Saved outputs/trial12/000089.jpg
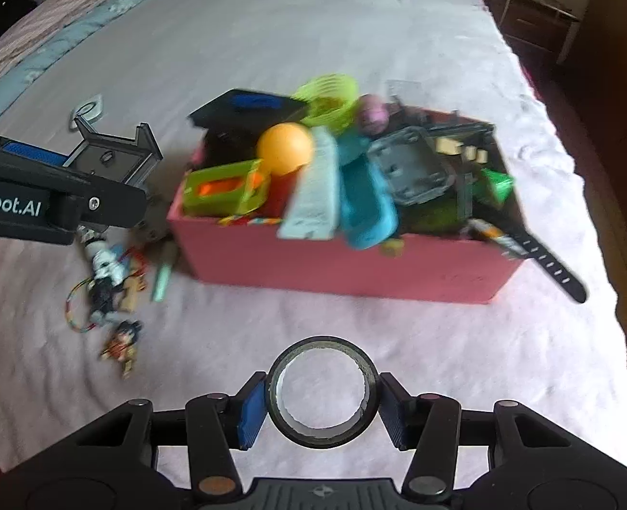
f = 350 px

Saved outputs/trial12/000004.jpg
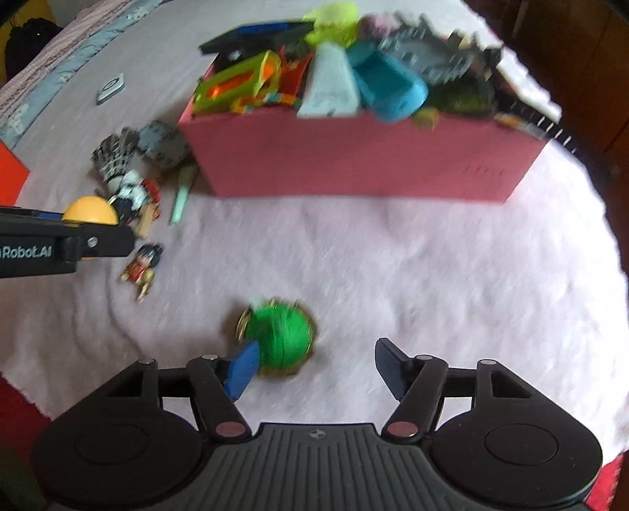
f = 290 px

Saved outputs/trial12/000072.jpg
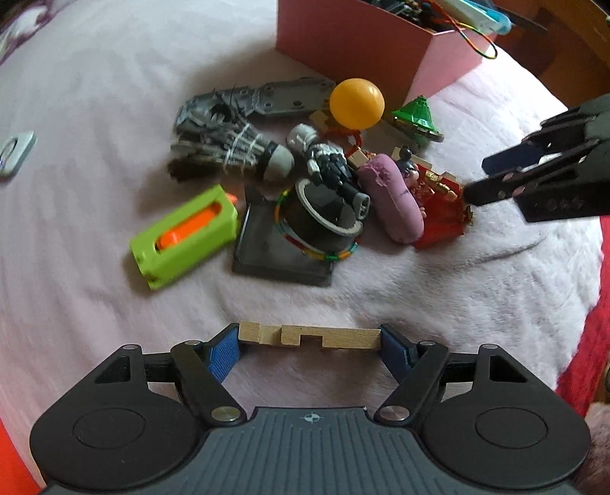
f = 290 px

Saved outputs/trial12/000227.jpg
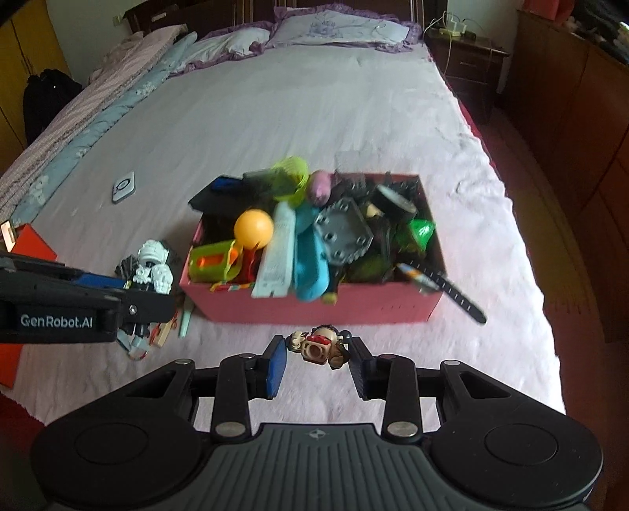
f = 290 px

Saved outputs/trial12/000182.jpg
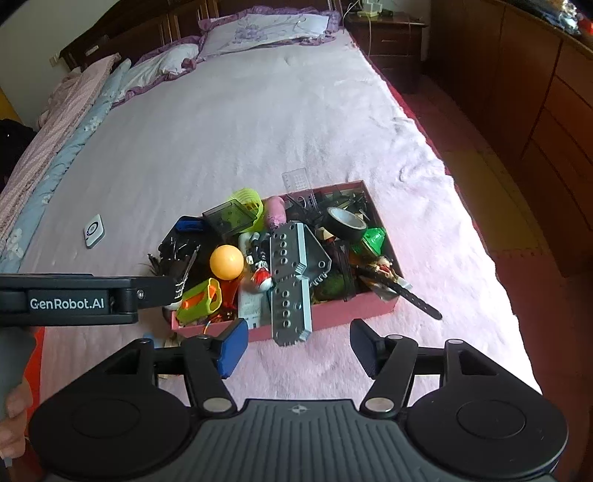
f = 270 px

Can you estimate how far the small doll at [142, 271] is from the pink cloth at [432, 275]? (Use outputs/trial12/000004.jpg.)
236 mm.

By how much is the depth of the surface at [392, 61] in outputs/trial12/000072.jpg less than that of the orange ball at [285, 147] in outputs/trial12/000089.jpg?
53 mm.

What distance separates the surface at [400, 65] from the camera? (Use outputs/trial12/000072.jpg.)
186 mm.

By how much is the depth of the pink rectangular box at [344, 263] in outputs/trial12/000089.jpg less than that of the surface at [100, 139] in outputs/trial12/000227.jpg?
538 mm.

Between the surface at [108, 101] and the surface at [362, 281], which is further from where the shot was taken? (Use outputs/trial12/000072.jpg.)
The surface at [108, 101].

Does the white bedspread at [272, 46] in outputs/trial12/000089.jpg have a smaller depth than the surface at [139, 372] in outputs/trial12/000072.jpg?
No.

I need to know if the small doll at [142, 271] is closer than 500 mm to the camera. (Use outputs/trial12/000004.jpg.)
Yes.

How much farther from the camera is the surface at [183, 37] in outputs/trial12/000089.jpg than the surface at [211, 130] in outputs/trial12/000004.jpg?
502 mm.

